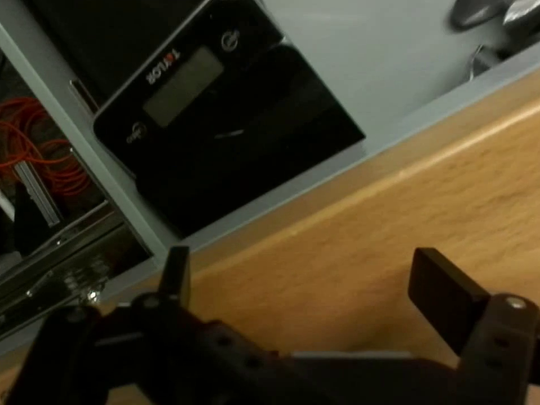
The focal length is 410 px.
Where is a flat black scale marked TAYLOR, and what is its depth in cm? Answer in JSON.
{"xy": [222, 111], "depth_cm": 29.0}
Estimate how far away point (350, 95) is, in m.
0.304
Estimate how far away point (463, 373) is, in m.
0.079
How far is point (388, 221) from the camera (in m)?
0.181
